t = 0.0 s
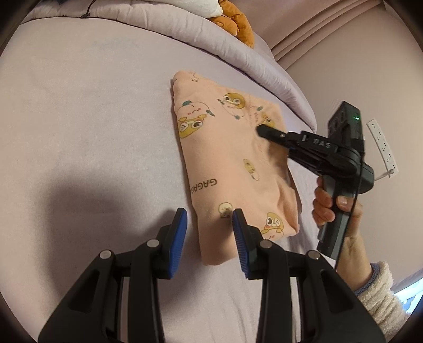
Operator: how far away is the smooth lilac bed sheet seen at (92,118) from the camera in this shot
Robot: 4.4 inches
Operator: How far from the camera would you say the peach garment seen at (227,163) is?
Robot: 5.8 inches
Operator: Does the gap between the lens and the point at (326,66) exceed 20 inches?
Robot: yes
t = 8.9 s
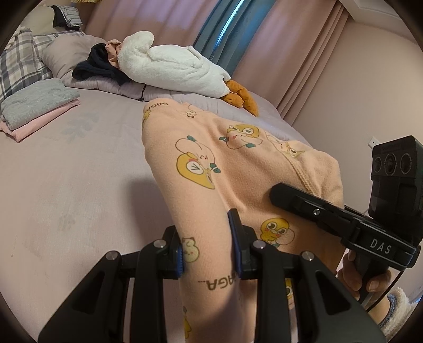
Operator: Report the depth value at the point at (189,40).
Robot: 35.5 inches
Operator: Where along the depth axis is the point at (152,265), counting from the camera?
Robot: 2.5 inches
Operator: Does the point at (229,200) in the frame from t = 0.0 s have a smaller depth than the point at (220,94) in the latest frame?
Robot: yes
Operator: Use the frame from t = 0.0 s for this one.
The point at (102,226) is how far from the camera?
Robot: 3.5 inches
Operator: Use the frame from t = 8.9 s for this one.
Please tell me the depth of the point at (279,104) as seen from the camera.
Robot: 54.1 inches
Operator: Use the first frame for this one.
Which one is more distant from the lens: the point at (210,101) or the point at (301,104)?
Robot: the point at (301,104)
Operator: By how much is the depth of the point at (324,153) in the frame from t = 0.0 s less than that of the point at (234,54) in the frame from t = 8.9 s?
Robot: 34.9 inches
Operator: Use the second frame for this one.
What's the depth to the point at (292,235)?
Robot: 4.8 inches
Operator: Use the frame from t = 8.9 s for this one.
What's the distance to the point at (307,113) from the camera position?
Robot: 54.4 inches
